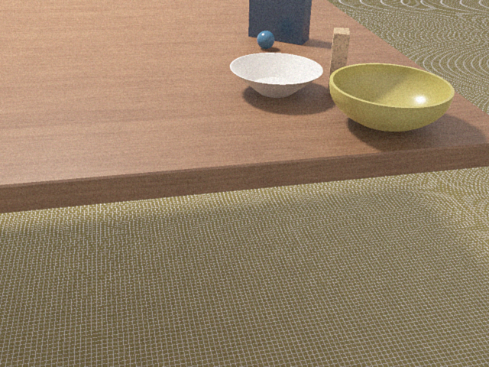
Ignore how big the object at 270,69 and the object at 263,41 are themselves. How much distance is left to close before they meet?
106 mm.
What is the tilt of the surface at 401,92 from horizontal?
43°.
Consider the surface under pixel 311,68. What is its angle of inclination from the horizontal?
42°.
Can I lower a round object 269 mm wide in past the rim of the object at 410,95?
No.
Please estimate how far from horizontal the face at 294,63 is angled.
42°.
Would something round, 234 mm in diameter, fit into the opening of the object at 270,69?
No.
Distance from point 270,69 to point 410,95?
187 mm.
